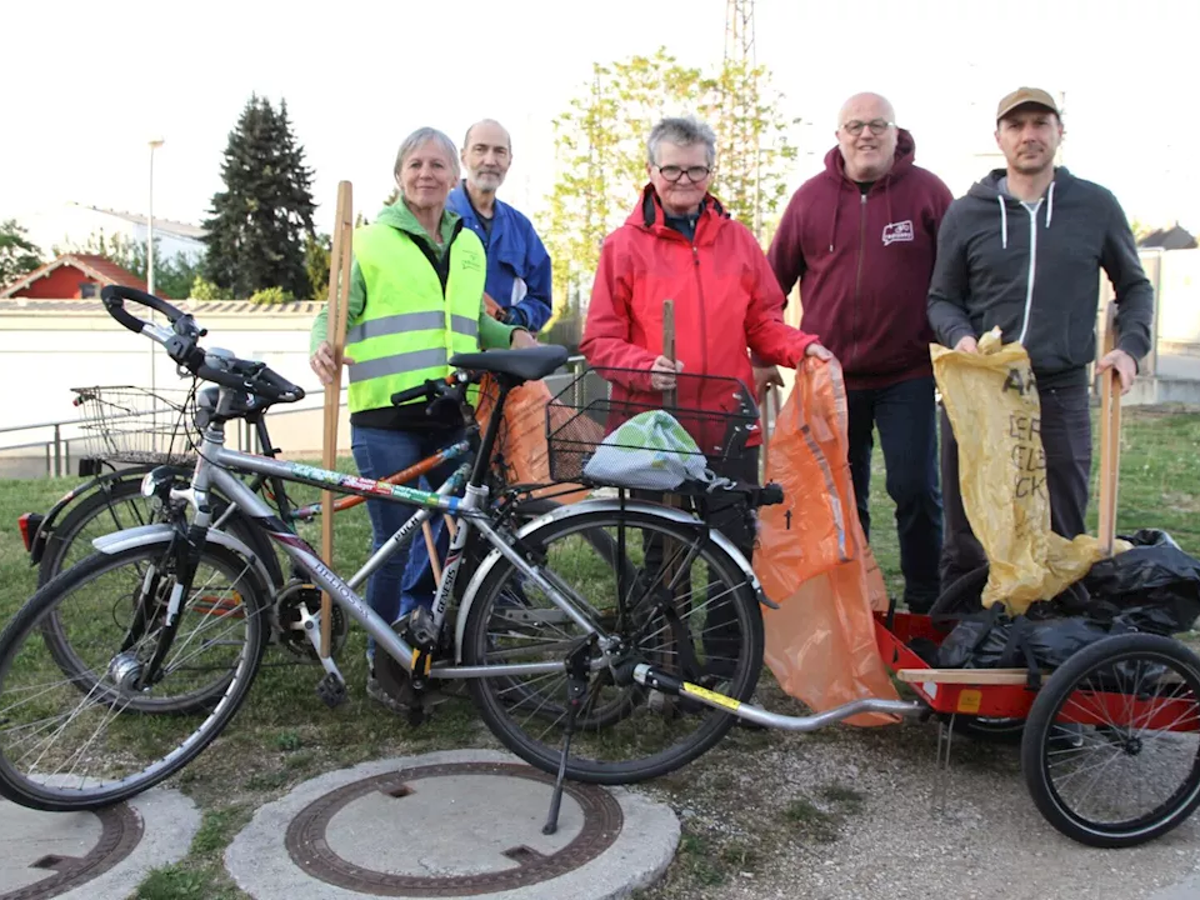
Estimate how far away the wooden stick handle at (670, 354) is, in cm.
389.3
